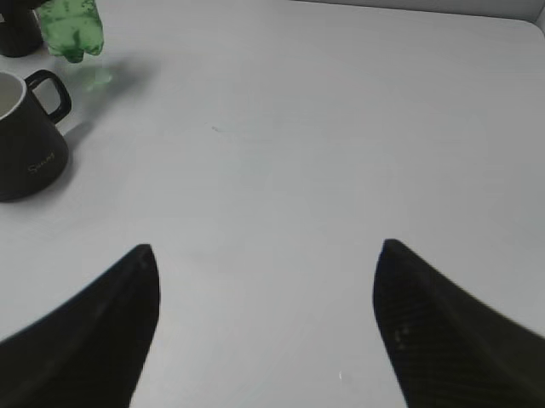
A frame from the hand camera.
Find the left/right offset of the mug at pixel x=30, y=140 relative to the tips of the gripper.
Answer:
20 centimetres left
Range to the mug at pixel x=30, y=140?
Answer:
37 centimetres
